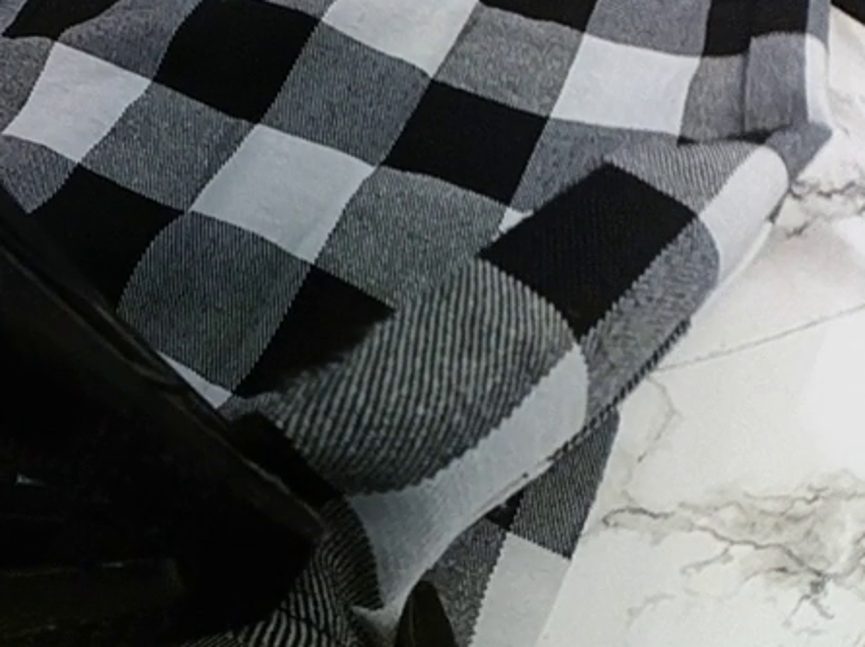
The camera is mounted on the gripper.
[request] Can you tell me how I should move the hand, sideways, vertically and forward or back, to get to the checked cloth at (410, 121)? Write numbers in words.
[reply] Right two centimetres, then up five centimetres, then forward thirteen centimetres
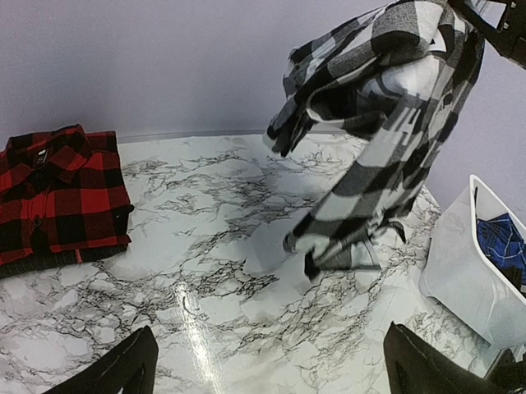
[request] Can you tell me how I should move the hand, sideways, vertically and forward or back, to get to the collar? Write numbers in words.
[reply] Left twenty-nine centimetres, then up three centimetres, then forward twenty-six centimetres
